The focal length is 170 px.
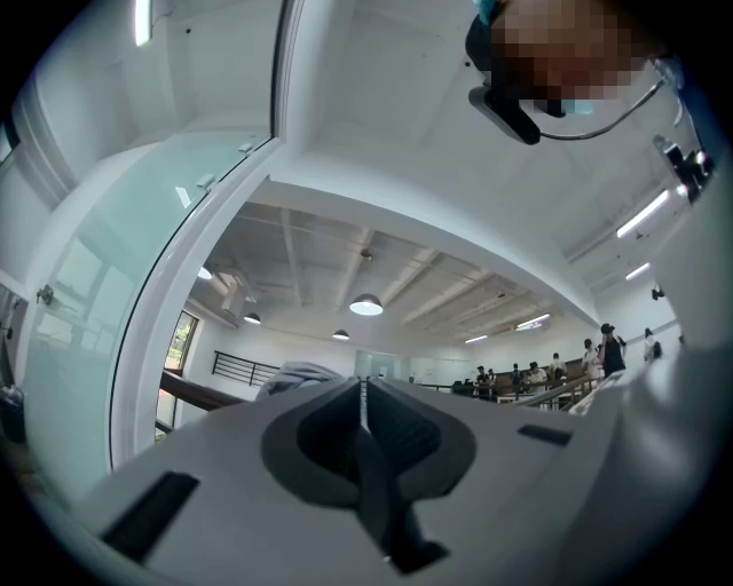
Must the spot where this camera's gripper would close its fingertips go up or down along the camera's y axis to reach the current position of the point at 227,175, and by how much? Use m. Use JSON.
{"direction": "up", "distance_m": 0.583}

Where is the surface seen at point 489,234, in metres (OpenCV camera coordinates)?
(1.195, -0.582, 1.409)

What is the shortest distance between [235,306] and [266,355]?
2.53 metres

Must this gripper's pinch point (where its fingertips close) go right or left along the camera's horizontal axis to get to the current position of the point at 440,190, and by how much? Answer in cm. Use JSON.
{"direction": "right", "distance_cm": 73.0}

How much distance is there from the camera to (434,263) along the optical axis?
143.23 inches

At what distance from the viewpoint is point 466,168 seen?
1800 millimetres

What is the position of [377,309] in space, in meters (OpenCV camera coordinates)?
(0.179, 0.237, 2.619)

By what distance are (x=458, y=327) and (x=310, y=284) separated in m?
5.31

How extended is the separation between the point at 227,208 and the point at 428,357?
6391mm

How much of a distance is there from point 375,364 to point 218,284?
15.719 ft

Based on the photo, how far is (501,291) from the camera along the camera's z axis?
3.57 m

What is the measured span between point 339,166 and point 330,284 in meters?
3.71

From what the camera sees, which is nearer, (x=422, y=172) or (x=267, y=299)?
(x=422, y=172)

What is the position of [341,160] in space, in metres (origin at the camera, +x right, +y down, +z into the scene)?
(-0.200, -1.131, 1.241)

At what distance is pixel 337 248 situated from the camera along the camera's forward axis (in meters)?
3.51

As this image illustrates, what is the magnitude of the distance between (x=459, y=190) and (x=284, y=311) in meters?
5.57

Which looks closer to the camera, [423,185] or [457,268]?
[423,185]

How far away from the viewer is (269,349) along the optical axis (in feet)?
16.20

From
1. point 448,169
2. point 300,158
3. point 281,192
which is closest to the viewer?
point 281,192

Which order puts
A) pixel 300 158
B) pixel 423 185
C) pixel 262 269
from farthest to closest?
pixel 262 269, pixel 423 185, pixel 300 158

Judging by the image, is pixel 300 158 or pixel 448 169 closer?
pixel 300 158

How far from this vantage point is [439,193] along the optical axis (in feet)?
4.72

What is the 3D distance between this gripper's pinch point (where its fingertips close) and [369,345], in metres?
5.70

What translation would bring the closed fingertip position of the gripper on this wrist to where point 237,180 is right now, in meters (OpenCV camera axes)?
(-0.595, -0.578, 0.489)

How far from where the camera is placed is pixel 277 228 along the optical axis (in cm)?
295.6

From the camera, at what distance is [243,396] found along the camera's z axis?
4322 mm

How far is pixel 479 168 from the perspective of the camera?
1.77m
